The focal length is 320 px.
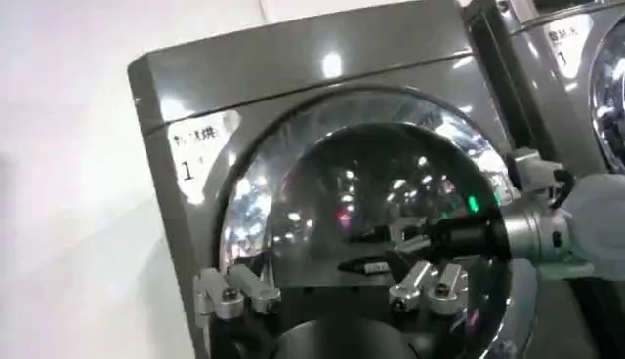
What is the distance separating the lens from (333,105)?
0.55 metres

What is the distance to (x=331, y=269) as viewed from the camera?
1.784 ft

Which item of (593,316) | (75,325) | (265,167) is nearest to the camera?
(265,167)

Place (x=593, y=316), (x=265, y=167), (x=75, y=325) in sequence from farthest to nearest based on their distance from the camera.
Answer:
(x=75, y=325), (x=593, y=316), (x=265, y=167)

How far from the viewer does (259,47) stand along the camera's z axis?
565mm

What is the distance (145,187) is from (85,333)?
512 millimetres

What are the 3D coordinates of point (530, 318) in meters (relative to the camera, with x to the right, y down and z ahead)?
(0.398, 0.247, 0.586)

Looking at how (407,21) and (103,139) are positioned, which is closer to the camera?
(407,21)

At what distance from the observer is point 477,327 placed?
0.57 m

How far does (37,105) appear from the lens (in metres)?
1.16

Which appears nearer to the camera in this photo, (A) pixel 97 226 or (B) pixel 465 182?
(B) pixel 465 182

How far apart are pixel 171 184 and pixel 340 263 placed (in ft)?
1.00

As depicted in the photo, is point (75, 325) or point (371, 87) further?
point (75, 325)

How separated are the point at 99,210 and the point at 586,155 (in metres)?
1.42

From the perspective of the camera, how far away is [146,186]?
1.17 m

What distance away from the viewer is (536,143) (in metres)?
0.71

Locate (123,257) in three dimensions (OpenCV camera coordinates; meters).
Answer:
(-0.663, 0.256, 1.117)

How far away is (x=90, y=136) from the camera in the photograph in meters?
1.17

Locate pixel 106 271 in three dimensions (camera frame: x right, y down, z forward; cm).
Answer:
(-71.0, 30.3, 110.0)

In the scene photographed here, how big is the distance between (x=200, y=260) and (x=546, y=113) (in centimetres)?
75.4

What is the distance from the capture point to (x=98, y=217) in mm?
1126

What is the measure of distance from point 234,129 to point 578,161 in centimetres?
70.5

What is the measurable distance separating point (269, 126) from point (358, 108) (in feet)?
0.52
